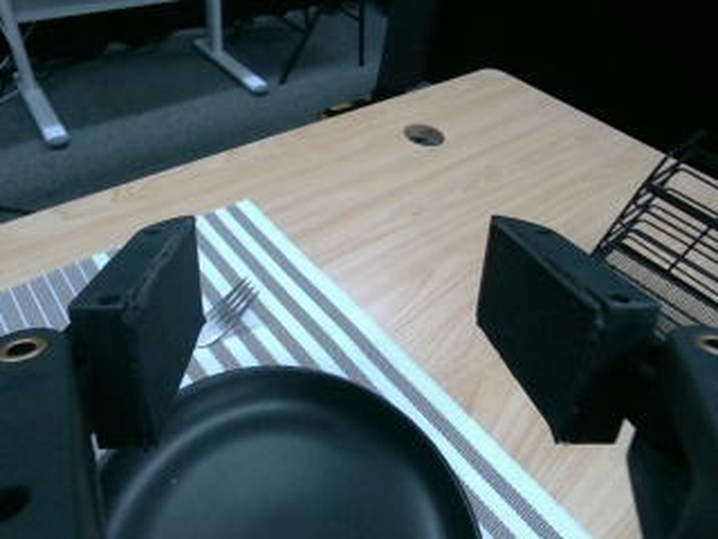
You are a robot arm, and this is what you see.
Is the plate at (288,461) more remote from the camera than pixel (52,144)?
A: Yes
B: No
B

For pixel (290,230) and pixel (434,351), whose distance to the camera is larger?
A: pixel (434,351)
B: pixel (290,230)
B

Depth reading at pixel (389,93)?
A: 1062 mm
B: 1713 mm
B

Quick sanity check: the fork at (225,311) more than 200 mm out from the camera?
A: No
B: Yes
B

